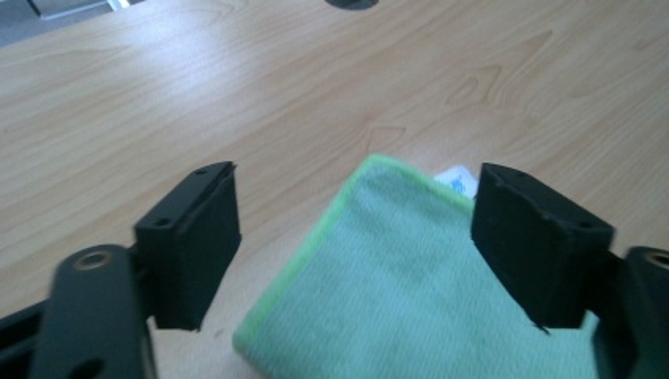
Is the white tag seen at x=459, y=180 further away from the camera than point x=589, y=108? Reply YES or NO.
NO
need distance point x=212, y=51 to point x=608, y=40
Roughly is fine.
Around 31 centimeters
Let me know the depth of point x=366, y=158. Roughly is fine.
Around 20 centimeters
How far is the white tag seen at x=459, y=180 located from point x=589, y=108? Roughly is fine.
Around 12 centimeters
